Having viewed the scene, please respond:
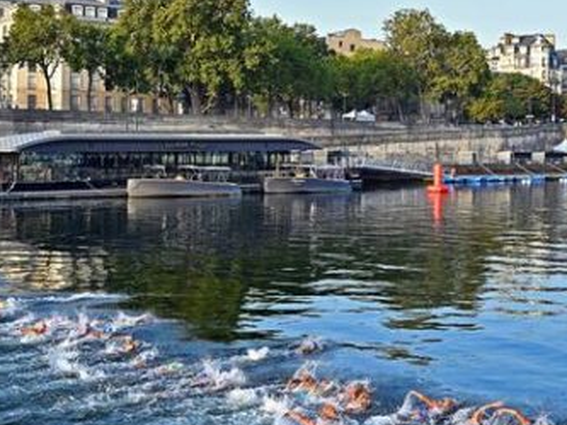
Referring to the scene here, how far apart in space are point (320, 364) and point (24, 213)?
4502 cm

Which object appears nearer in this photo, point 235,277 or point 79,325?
point 79,325

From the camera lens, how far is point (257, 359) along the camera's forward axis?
72.8 feet

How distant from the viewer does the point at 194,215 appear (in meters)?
63.5

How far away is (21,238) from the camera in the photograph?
48860 millimetres

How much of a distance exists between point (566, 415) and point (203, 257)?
2512 centimetres

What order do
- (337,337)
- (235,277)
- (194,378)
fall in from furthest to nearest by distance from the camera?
(235,277) → (337,337) → (194,378)

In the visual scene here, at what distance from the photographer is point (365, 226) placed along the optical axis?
2220 inches

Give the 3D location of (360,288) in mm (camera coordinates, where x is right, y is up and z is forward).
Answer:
(2414, -2374, 33744)

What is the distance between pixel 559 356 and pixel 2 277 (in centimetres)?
1956

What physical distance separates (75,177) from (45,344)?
181 ft

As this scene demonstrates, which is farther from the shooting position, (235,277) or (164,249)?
(164,249)

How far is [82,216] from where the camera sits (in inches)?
2427

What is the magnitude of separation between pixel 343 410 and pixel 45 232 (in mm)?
36329

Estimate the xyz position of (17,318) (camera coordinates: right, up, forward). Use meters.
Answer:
(-6.45, -2.60, 27.13)

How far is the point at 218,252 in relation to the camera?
43800 millimetres

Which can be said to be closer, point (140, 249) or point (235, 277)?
point (235, 277)

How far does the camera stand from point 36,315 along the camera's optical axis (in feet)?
90.8

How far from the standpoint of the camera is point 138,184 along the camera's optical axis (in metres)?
77.8

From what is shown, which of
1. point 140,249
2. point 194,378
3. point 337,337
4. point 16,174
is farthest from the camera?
point 16,174

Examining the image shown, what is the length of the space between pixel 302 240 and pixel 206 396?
2990 cm

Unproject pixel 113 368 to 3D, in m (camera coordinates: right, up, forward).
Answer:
(-3.29, -3.04, 21.49)

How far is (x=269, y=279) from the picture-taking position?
35.6 m
